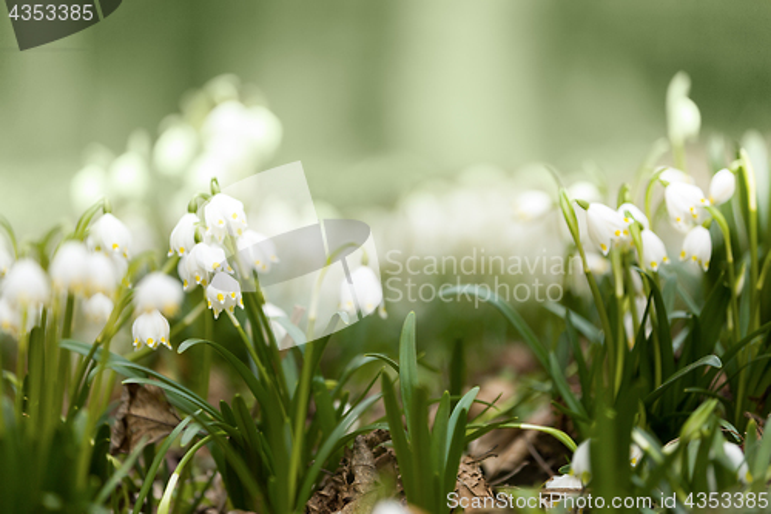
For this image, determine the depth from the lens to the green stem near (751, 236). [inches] 14.1 inches
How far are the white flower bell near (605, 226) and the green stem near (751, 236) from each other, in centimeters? 9.3 centimeters
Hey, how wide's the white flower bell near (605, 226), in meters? 0.019 meters
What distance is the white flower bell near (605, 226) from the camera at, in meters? 0.317 meters
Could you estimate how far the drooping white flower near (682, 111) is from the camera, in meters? 0.421 meters
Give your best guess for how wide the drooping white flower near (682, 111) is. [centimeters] 1.8 centimeters
